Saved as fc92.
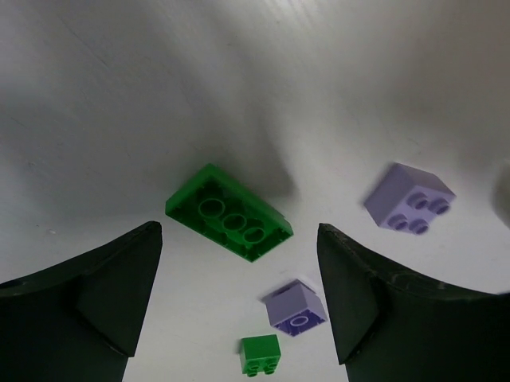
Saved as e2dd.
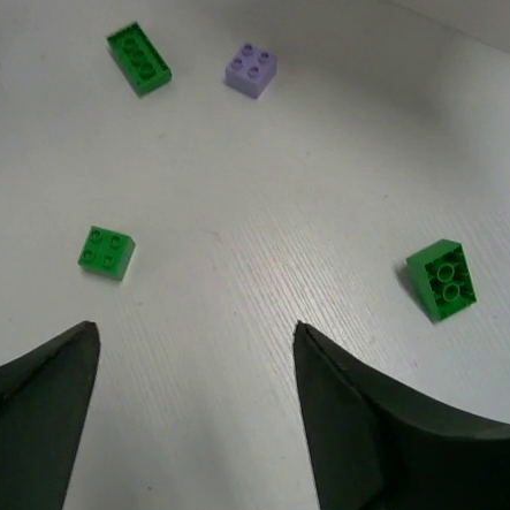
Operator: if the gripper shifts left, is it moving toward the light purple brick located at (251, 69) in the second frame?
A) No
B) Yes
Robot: A) No
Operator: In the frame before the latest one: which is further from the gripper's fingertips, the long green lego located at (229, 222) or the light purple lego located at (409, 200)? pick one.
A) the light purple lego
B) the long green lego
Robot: A) the light purple lego
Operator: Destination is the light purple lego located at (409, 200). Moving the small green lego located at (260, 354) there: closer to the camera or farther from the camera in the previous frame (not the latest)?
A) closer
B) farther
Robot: A) closer
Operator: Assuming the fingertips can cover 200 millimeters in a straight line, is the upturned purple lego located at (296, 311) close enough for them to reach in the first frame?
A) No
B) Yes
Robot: B) Yes
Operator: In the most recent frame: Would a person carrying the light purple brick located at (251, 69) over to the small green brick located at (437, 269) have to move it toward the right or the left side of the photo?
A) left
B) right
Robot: B) right
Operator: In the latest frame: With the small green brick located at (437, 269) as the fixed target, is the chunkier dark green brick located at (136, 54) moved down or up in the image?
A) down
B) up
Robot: A) down
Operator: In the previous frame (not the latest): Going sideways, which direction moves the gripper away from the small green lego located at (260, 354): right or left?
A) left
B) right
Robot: A) left
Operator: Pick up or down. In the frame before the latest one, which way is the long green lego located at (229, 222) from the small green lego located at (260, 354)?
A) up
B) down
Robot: A) up
